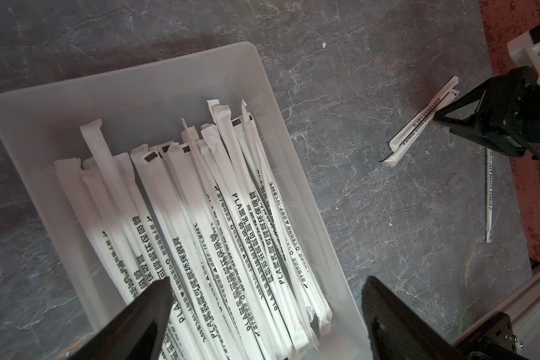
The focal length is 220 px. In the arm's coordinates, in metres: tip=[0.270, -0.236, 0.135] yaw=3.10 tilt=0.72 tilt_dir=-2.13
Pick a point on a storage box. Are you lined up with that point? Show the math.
Storage box: pixel (140, 98)
Going straight down, the gripper lands at: (216, 242)
Gap right in the image ≈ -0.071 m
Gap up in the image ≈ 0.120 m
Image right, in the arm's axes = (cos(yaw), sin(yaw)) = (cos(3.10), sin(3.10)) = (-0.999, 0.042)
Image up, in the arm's axes = (-sin(yaw), cos(yaw)) = (-0.042, -0.999)
Move = gap right · image right + gap up · image up = -0.071 · (-0.999, 0.042) + 0.120 · (-0.042, -0.999) = (0.066, -0.123) m
New position = tip + move = (0.270, -0.236) + (0.066, -0.123) = (0.336, -0.359) m
Length of the move = √(0.066² + (-0.123)²) = 0.140 m
Lined up (within 0.02 m)? 0.140 ≥ 0.02, so no
